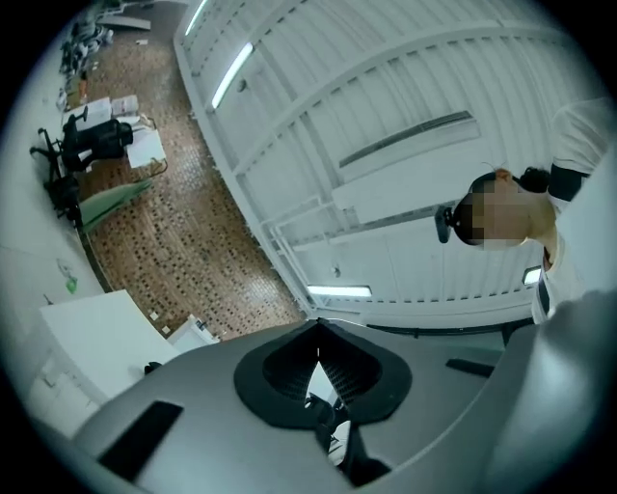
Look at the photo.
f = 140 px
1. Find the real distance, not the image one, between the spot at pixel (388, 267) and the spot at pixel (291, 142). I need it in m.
That's roughly 2.27 meters.
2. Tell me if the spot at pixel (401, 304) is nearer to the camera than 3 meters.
yes
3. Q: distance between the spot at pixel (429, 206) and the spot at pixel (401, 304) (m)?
The distance is about 1.69 meters.
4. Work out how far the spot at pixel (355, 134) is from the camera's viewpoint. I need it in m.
Looks like 1.36 meters.
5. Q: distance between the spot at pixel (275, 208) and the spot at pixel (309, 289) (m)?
Roughly 1.61 meters in a straight line.
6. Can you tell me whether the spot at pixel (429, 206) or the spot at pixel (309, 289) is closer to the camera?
The spot at pixel (429, 206), by the look of it.
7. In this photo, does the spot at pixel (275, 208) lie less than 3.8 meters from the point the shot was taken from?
yes
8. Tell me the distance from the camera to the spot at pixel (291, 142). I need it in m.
Estimated at 1.76 meters.
